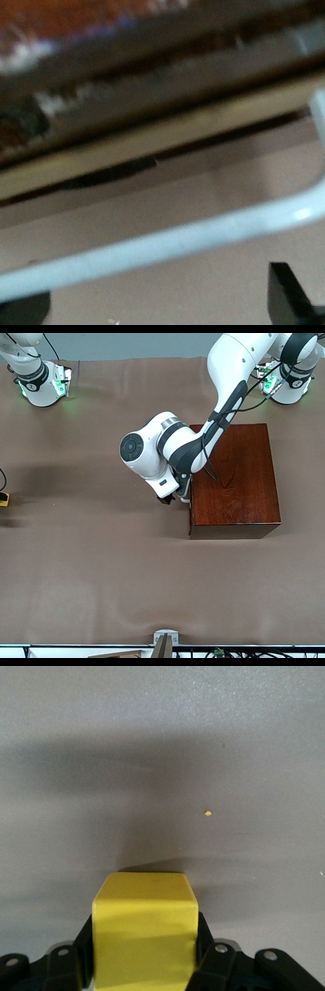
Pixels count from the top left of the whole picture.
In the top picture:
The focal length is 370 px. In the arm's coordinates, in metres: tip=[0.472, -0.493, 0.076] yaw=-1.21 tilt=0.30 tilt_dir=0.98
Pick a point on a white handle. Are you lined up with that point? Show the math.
White handle: at (257, 224)
Where the gripper would land: (189, 253)
Error right in the image ~ 0.043 m
Error up in the image ~ 0.029 m
Image right, in the arm's axes = (cos(yaw), sin(yaw)) = (cos(-1.21), sin(-1.21)) = (0.353, -0.936)
Image up, in the arm's axes = (-sin(yaw), cos(yaw)) = (0.936, 0.353)
Move = error right * image right + error up * image up = 0.043 * (0.353, -0.936) + 0.029 * (0.936, 0.353) = (0.042, -0.030) m
Target = tip + move = (0.472, -0.493) + (0.042, -0.030) = (0.514, -0.523) m
Length of the move = sqrt(0.042**2 + (-0.030)**2) = 0.052 m
Lined up (within 0.02 m)? 0.052 >= 0.02, so no
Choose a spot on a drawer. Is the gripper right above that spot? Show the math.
Drawer: at (160, 132)
Where the gripper would land: (189, 253)
Error right in the image ~ 0.021 m (measured in the arm's xy plane; from this camera angle, the point appears left of the landing spot)
Error up in the image ~ 0.052 m
Image right, in the arm's axes = (cos(yaw), sin(yaw)) = (cos(-1.21), sin(-1.21)) = (0.353, -0.936)
Image up, in the arm's axes = (-sin(yaw), cos(yaw)) = (0.936, 0.353)
Move = error right * image right + error up * image up = 0.021 * (0.353, -0.936) + 0.052 * (0.936, 0.353) = (0.056, -0.001) m
Target = tip + move = (0.472, -0.493) + (0.056, -0.001) = (0.528, -0.494) m
Length of the move = sqrt(0.056**2 + (-0.001)**2) = 0.056 m
Lined up (within 0.02 m)? 0.056 >= 0.02, so no
